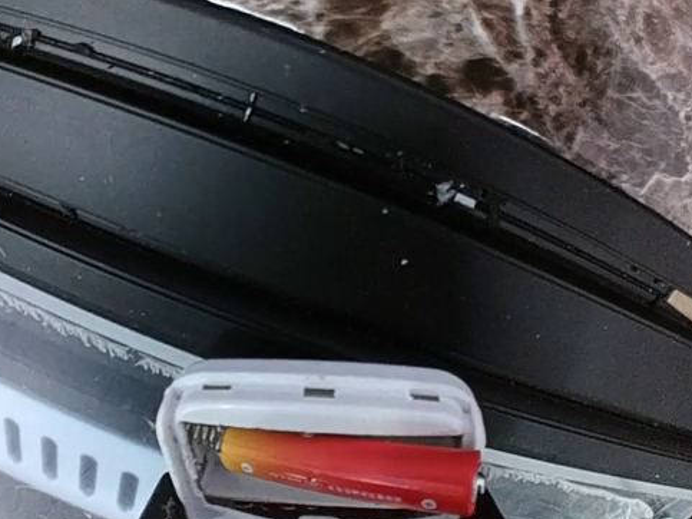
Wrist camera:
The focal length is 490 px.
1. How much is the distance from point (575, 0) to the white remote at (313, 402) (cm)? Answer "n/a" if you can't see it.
Approx. 7.4 cm
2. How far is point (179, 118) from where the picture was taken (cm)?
Approx. 7.0 cm
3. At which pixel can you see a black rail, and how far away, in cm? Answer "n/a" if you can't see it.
(305, 195), 7.5 cm
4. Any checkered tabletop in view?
No
